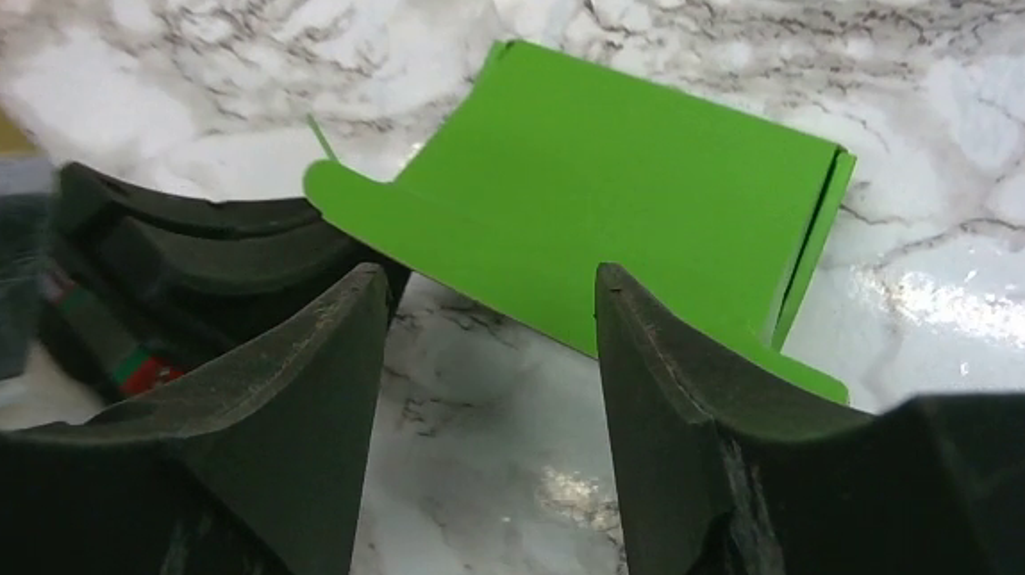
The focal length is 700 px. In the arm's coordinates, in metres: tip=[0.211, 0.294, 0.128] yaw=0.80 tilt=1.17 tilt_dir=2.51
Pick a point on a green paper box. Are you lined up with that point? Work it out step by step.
Green paper box: at (574, 166)
Where the gripper would land if it went straight down: (540, 302)
Error right in the picture ~ 0.004 m
Error up in the picture ~ 0.044 m
Picture right, in the arm's axes = (cos(yaw), sin(yaw)) = (cos(0.80), sin(0.80)) = (0.697, 0.717)
Picture up, in the arm's axes = (-sin(yaw), cos(yaw)) = (-0.717, 0.697)
Move = error right * picture right + error up * picture up = 0.004 * (0.697, 0.717) + 0.044 * (-0.717, 0.697) = (-0.029, 0.034) m
Target = tip + move = (0.211, 0.294) + (-0.029, 0.034) = (0.182, 0.328) m
Length of the move = sqrt((-0.029)**2 + 0.034**2) = 0.045 m
Lined up (within 0.02 m)? 0.045 >= 0.02, so no
